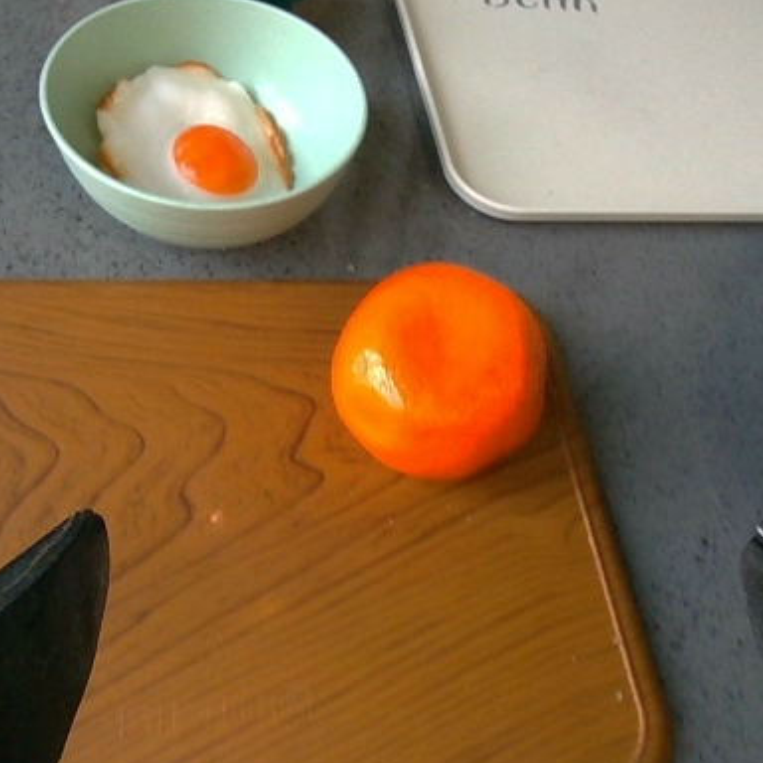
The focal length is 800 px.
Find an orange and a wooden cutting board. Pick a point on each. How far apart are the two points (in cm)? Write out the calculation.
Orange: pixel (440, 356), depth: about 25.1 cm
Wooden cutting board: pixel (352, 648), depth: about 25.4 cm
Offset in the image plane: about 9.8 cm
Depth offset = 25.4 - 25.1 = 0.3 cm
Straight-line distance = sqrt(offset in the image plane^2 + depth offset^2) = sqrt(9.8^2 + 0.3^2) = 9.8 cm
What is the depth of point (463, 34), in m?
0.463
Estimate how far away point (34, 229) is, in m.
0.335
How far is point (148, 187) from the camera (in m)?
0.323
